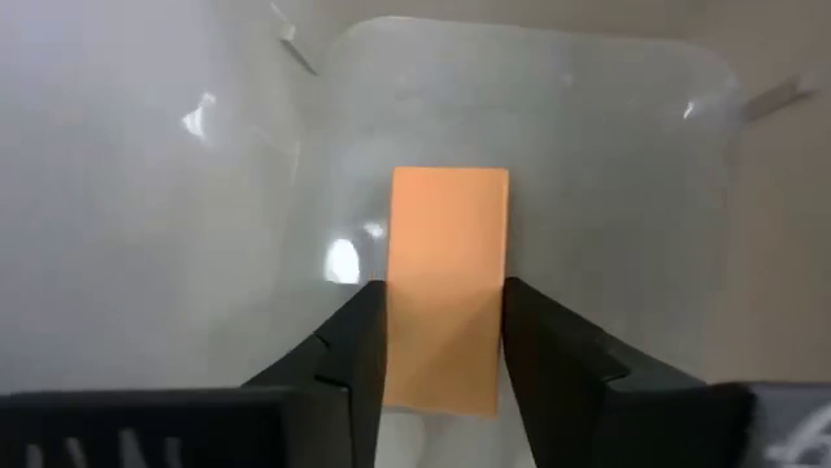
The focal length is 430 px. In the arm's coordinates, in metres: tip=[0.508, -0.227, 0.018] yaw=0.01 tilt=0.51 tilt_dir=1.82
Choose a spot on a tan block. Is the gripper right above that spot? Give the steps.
Tan block: pixel (447, 281)
Going straight down, the gripper lands at: (454, 304)
Gap right in the picture ≈ -0.002 m
Gap up in the picture ≈ 0.005 m
Picture right, in the arm's axes = (cos(yaw), sin(yaw)) = (cos(0.01), sin(0.01)) = (1.000, 0.010)
Picture up, in the arm's axes = (-sin(yaw), cos(yaw)) = (-0.010, 1.000)
Move = gap right × picture right + gap up × picture up = -0.002 × (1.000, 0.010) + 0.005 × (-0.010, 1.000) = (-0.002, 0.005) m
Target = tip + move = (0.508, -0.227) + (-0.002, 0.005) = (0.506, -0.222) m
Length of the move = √((-0.002)² + 0.005²) = 0.005 m
Lined up (within 0.02 m)? 0.005 < 0.02, so yes
